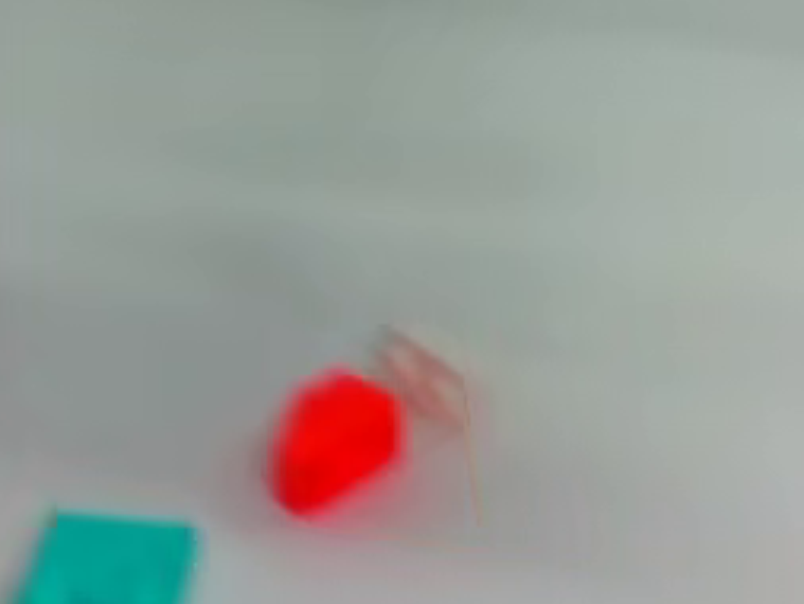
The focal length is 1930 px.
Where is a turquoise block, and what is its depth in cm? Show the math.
Pixel: (109, 570)
Edge pixels: (33, 564), (183, 603)
Apparent size = √((183 - 33)² + (603 - 564)²) = 155 px
Physical size ≈ 3.1 cm
Depth = focal length × physical size / apparent size = 1930 × 3.1 / 155 = 38.6 cm
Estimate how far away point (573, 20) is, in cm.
63.2
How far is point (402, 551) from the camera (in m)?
0.395
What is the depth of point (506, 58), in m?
0.604
